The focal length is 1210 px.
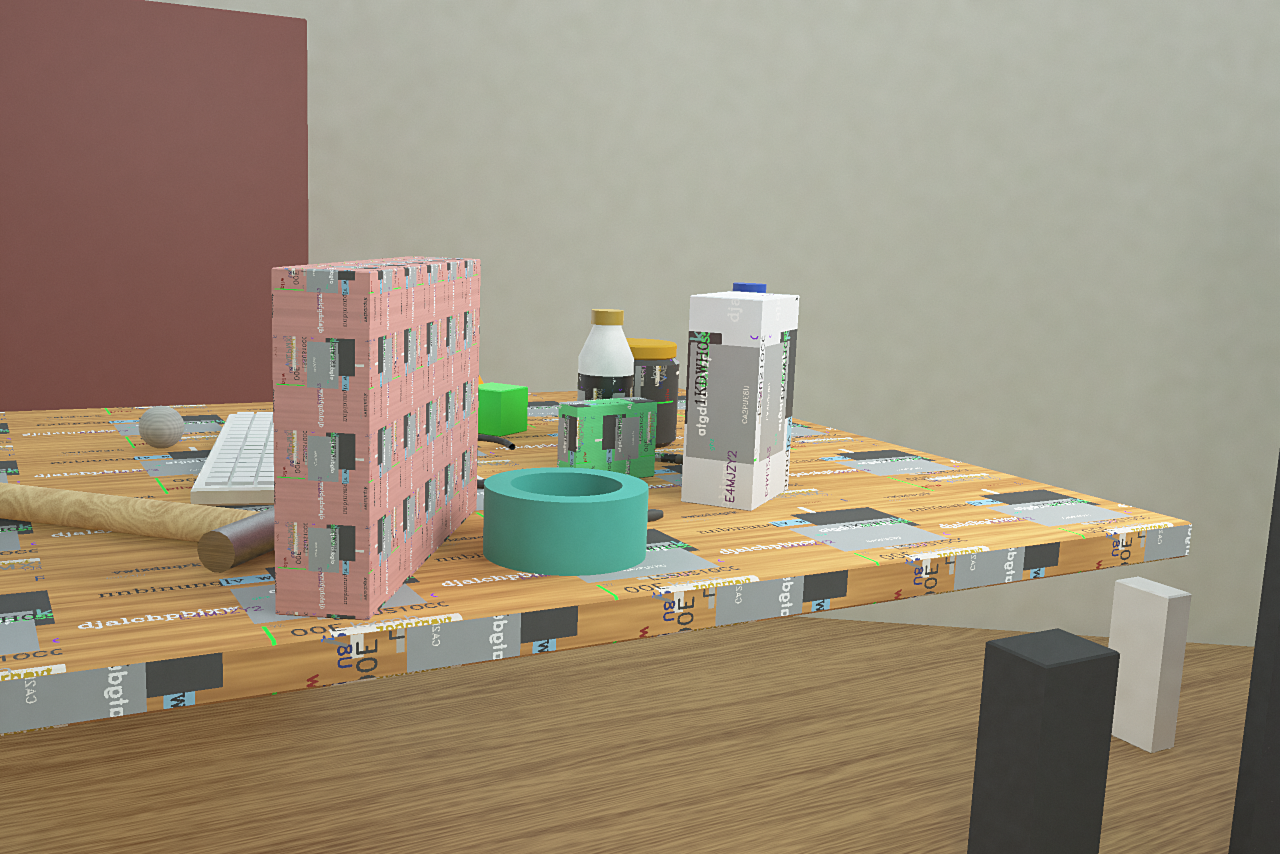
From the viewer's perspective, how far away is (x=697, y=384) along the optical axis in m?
0.97

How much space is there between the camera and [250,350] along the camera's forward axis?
2776 mm

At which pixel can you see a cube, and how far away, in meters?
[502,409], 1.255 meters

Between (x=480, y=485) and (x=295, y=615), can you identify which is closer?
(x=295, y=615)

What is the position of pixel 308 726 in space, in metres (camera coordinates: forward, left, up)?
(2.654, 0.726, -0.656)

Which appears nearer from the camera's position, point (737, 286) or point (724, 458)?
point (724, 458)

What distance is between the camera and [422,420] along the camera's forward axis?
0.77 metres

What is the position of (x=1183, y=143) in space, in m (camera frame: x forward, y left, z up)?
(3.233, -1.449, 0.756)

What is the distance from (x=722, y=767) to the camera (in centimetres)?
253.1

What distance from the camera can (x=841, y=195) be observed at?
10.950ft

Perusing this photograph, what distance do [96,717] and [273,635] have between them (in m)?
0.09

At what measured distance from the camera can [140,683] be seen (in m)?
0.60

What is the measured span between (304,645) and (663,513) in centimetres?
34.8

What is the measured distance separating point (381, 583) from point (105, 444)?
0.57m

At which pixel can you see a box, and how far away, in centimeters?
(370, 425), 65.6 centimeters

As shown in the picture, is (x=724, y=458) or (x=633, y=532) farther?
(x=724, y=458)

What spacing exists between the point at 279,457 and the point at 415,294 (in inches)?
5.30

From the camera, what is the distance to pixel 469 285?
2.876 feet

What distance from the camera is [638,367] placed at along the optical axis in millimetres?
1202
